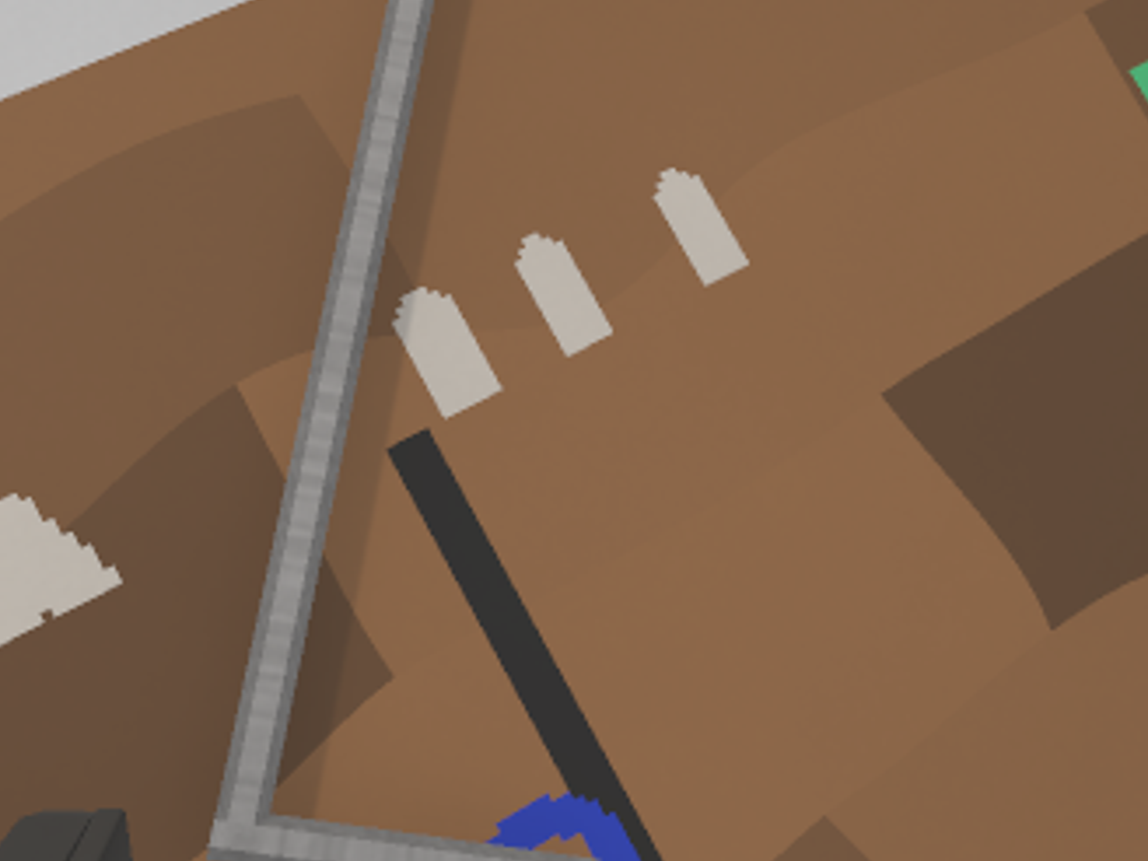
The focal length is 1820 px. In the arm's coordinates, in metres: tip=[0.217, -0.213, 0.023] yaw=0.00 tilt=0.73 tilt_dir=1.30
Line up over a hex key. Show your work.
Hex key: pixel (309, 523)
Where the gripper would land if it went straight down: (659, 845)
Error right in the picture ≈ -0.028 m
Error up in the picture ≈ 0.023 m
Picture right, in the arm's axes = (cos(yaw), sin(yaw)) = (cos(0.00), sin(0.00)) = (1.000, 0.000)
Picture up, in the arm's axes = (-sin(yaw), cos(yaw)) = (0.000, 1.000)
Move = error right × picture right + error up × picture up = -0.028 × (1.000, 0.000) + 0.023 × (0.000, 1.000) = (-0.028, 0.023) m
New position = tip + move = (0.217, -0.213) + (-0.028, 0.023) = (0.189, -0.190) m
Length of the move = √((-0.028)² + 0.023²) = 0.036 m
Lined up to begin with (within 0.02 m)? 0.036 ≥ 0.02, so no
